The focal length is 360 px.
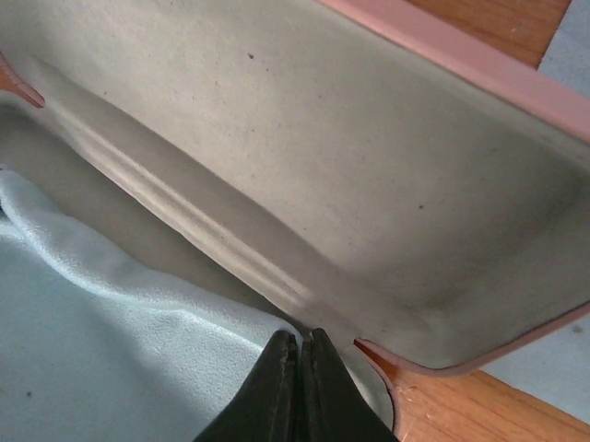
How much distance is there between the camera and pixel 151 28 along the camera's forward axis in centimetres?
8.5

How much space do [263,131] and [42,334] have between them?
0.09 m

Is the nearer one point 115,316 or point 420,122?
point 420,122

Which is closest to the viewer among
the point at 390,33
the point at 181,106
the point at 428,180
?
the point at 390,33

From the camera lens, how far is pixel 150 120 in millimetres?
105

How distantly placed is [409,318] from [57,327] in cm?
9.9

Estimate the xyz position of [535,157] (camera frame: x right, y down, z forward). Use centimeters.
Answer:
(3.8, -1.0, 5.6)

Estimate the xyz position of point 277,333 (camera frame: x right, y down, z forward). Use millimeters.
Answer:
(-4, 28, 88)

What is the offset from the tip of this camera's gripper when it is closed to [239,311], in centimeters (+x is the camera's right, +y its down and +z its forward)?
(-1.6, -0.8, 0.2)

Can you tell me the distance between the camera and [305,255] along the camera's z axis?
97 millimetres

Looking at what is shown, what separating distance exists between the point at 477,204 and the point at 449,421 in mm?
70

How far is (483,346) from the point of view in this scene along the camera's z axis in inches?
3.01

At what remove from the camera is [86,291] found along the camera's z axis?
105 millimetres

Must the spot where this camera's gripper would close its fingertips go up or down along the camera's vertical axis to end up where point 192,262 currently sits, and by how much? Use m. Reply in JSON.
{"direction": "up", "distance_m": 0.020}

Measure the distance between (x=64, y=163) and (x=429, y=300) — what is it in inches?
4.51

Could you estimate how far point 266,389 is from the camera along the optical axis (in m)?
0.06

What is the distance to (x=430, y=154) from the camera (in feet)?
0.22

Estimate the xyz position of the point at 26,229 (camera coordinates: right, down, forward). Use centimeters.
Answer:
(-7.6, 0.3, 10.2)

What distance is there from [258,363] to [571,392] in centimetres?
8.2

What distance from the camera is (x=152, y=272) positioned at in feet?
0.33

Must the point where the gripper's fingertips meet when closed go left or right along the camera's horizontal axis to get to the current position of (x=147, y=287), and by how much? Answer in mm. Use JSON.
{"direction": "left", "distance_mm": 42}

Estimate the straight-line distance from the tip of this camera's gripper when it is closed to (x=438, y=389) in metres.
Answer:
0.04

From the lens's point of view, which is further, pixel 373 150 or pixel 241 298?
pixel 241 298

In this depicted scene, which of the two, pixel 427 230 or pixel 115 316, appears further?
pixel 115 316

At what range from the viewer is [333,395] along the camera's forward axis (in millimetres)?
60

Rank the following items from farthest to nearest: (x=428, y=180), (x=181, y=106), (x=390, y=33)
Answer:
(x=181, y=106)
(x=428, y=180)
(x=390, y=33)

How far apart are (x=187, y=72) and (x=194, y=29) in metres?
0.01
